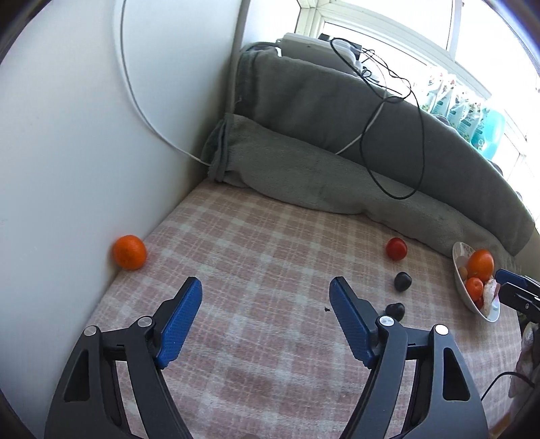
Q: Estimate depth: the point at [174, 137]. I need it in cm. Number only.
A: 21.5
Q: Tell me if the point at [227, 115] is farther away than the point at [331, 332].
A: Yep.
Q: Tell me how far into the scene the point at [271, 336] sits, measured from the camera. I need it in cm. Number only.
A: 16.0
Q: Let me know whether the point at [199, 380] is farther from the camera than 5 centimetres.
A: Yep.
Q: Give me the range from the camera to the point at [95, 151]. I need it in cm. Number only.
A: 11.5
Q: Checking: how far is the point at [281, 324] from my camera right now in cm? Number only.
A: 17.0
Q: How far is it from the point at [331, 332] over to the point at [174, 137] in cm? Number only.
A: 27.1
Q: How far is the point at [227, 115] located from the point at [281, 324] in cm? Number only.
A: 26.9
